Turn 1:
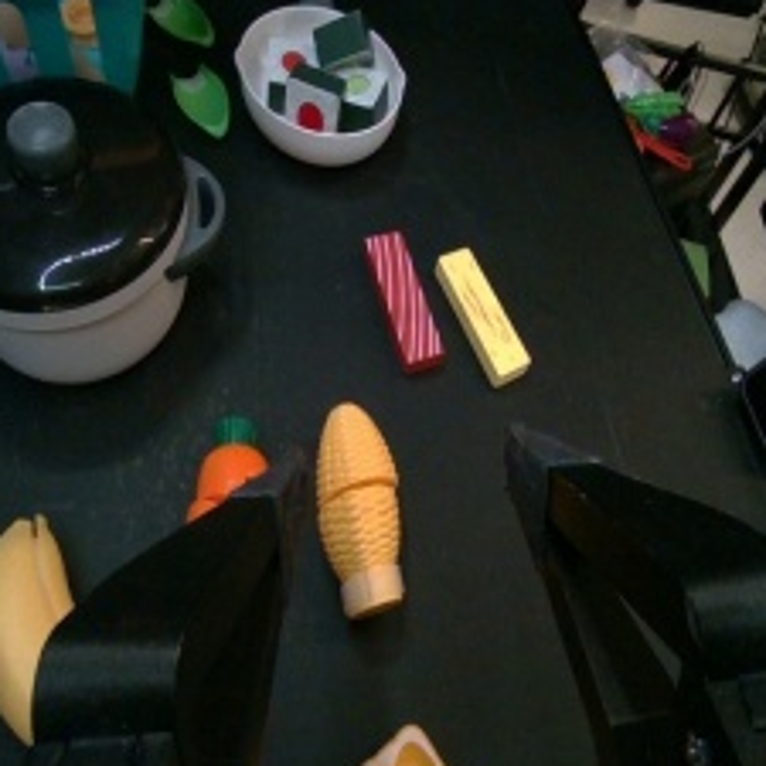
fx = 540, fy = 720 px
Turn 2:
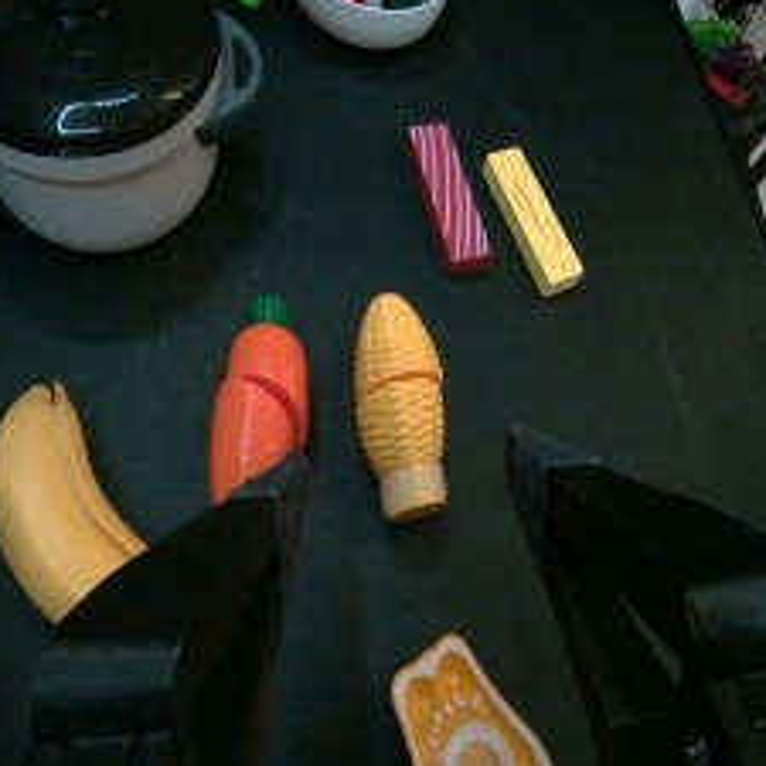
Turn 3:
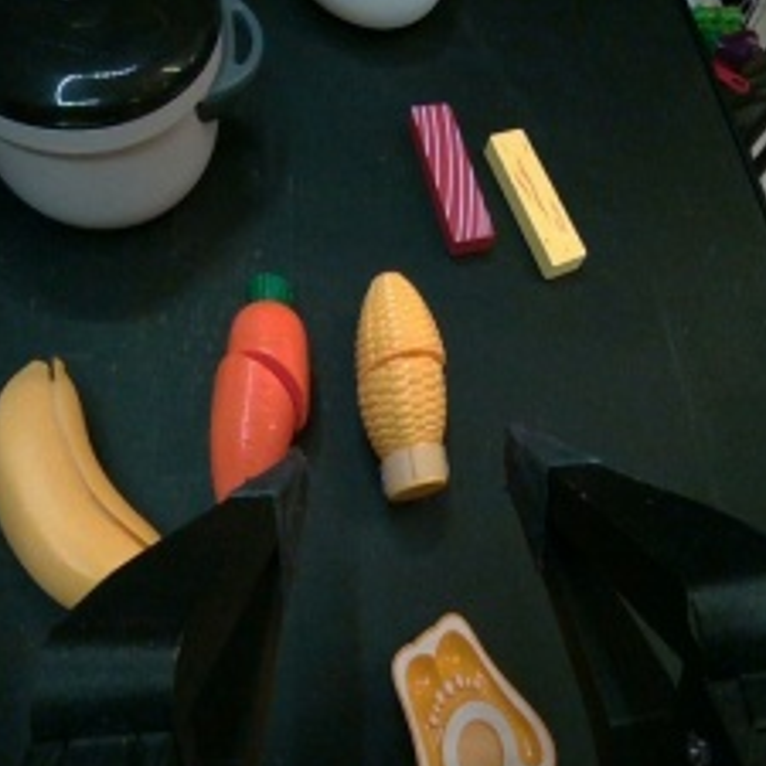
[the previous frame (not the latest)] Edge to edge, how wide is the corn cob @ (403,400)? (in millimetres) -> about 37 millimetres
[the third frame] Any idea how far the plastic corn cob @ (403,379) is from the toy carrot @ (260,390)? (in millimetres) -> about 56 millimetres
